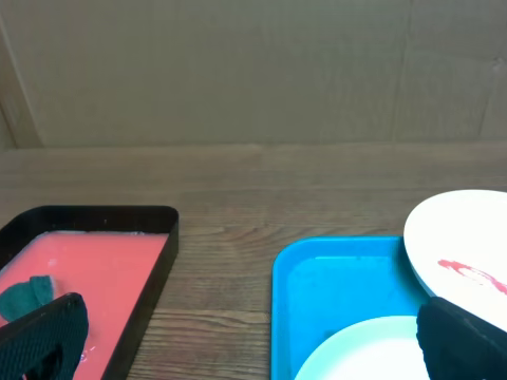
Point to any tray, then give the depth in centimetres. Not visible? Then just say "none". x=326, y=290, 31.0 cm
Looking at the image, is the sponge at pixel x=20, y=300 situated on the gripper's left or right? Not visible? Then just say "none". left
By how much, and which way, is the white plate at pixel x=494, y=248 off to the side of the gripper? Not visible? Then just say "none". 23.4 cm to the right
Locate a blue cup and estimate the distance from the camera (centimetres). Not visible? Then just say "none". none
